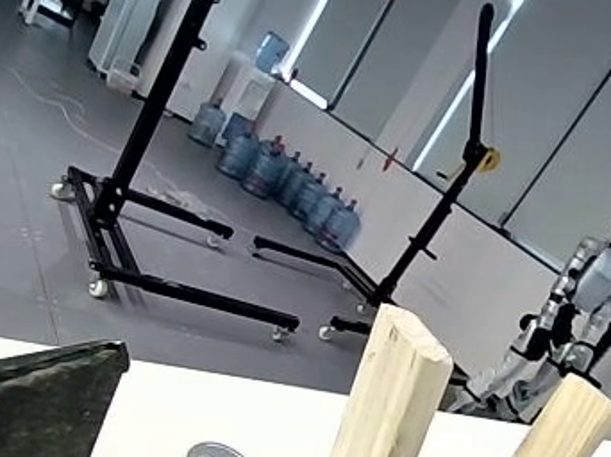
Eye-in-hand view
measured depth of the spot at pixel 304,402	0.581 m
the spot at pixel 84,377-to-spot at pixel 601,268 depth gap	1.859 m
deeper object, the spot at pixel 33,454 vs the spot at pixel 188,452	the spot at pixel 188,452
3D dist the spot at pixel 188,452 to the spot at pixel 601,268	1.951 m
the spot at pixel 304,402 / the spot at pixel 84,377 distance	0.521 m
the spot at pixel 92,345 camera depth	0.098 m
